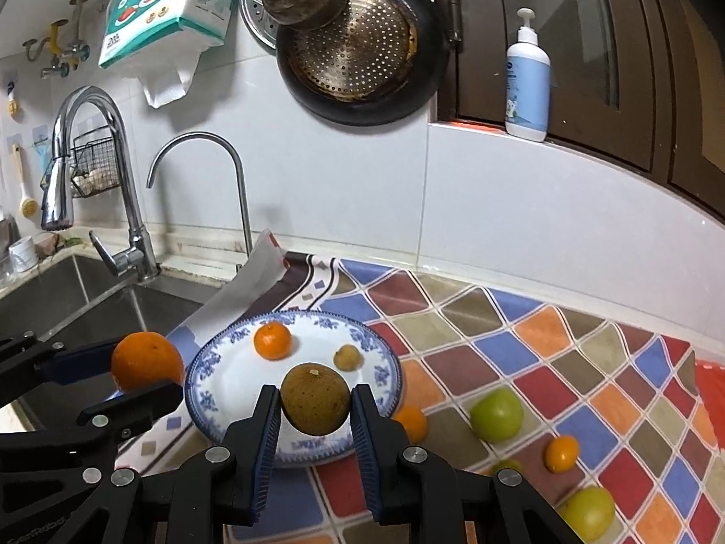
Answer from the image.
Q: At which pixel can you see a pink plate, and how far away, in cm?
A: The camera can't see the pink plate from here.
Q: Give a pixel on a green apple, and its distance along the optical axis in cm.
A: (497,414), 22.8 centimetres
